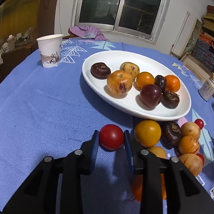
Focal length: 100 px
camera range gap the blue woven tablecloth at (38, 107) over the small round red fruit at (112, 136) - 4 cm
depth gap pixel (178, 37) vs pixel (73, 84) - 74 cm
z offset pixel (164, 130) from pixel (86, 159) - 6 cm
